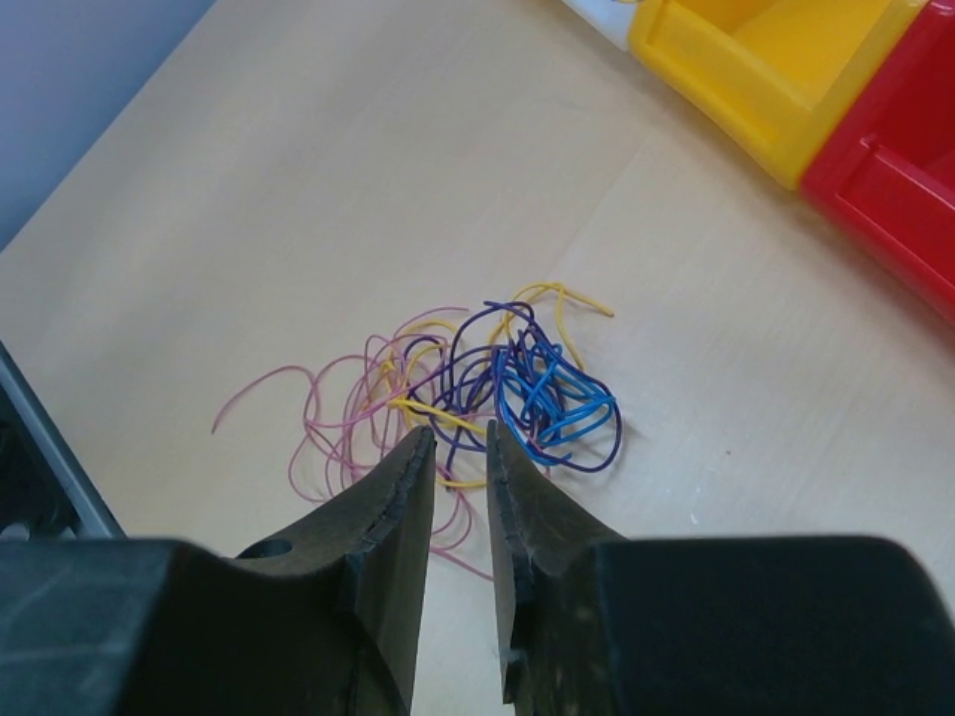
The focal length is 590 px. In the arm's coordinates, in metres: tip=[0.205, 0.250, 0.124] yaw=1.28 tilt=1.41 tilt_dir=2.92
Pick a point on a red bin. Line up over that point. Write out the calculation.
Red bin: pixel (881, 178)
Going straight down, the gripper lands at: (573, 531)
Gap right in the picture ≈ 0.128 m
Gap up in the picture ≈ 0.092 m
Picture right, in the arm's axes = (cos(yaw), sin(yaw)) = (cos(1.28), sin(1.28)) = (0.287, 0.958)
Picture up, in the arm's axes = (-sin(yaw), cos(yaw)) = (-0.958, 0.287)
Move = gap right × picture right + gap up × picture up = 0.128 × (0.287, 0.958) + 0.092 × (-0.958, 0.287) = (-0.051, 0.149) m
Target = tip + move = (0.205, 0.250) + (-0.051, 0.149) = (0.154, 0.399) m
Distance to move = √((-0.051)² + 0.149²) = 0.157 m
Lined up before the move (within 0.02 m)? 0.157 ≥ 0.02, so no
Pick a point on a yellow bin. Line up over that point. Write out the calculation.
Yellow bin: pixel (743, 73)
Going straight down, the gripper lands at: (573, 531)
Gap right in the picture ≈ 0.100 m
Gap up in the picture ≈ 0.157 m
Picture right, in the arm's axes = (cos(yaw), sin(yaw)) = (cos(1.28), sin(1.28)) = (0.287, 0.958)
Picture up, in the arm's axes = (-sin(yaw), cos(yaw)) = (-0.958, 0.287)
Move = gap right × picture right + gap up × picture up = 0.100 × (0.287, 0.958) + 0.157 × (-0.958, 0.287) = (-0.122, 0.141) m
Target = tip + move = (0.205, 0.250) + (-0.122, 0.141) = (0.083, 0.391) m
Distance to move = √((-0.122)² + 0.141²) = 0.186 m
Lined up before the move (within 0.02 m)? 0.186 ≥ 0.02, so no
